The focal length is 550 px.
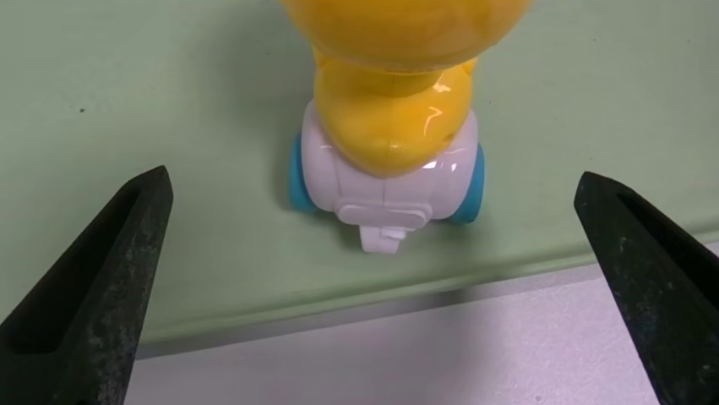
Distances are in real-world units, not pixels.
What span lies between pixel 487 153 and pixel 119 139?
0.412 ft

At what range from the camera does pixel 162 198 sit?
0.379 feet

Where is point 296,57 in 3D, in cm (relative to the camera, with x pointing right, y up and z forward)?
(-2.3, 5.2, 19.4)

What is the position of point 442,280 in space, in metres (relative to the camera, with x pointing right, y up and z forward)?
(0.025, -0.024, 0.168)

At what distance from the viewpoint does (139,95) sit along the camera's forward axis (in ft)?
0.62

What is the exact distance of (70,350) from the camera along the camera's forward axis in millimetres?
72

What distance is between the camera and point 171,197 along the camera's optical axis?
0.12 m

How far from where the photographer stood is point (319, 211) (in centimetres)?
17.7

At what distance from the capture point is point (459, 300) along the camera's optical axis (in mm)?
171

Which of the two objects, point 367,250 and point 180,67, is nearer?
point 367,250

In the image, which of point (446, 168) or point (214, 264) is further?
point (214, 264)

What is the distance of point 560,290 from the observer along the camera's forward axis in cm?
17.2

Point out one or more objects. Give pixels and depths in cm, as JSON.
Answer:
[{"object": "yellow toy duck", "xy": [395, 65], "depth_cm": 9.8}]

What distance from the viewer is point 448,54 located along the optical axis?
9.4 centimetres

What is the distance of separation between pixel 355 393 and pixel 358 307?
0.083 feet

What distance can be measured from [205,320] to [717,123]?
179 millimetres

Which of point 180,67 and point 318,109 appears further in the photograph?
point 180,67

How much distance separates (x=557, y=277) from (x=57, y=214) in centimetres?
16.4
